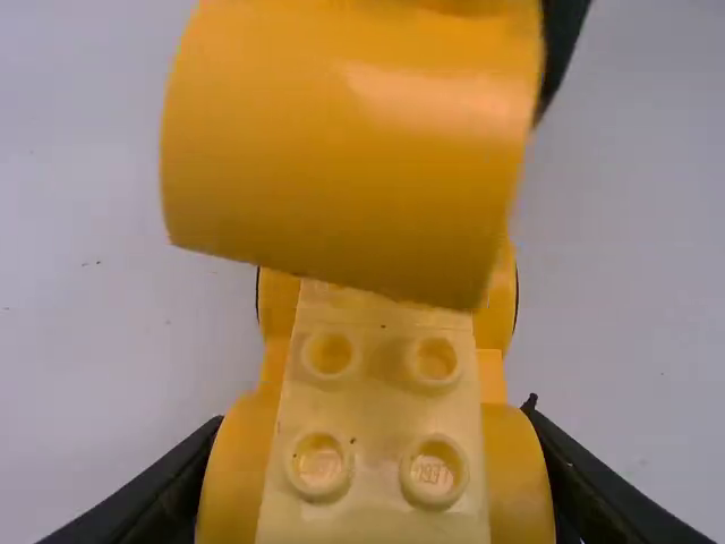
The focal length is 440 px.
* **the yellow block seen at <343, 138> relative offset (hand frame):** 3 mm to the left, 67 mm up and 31 mm back
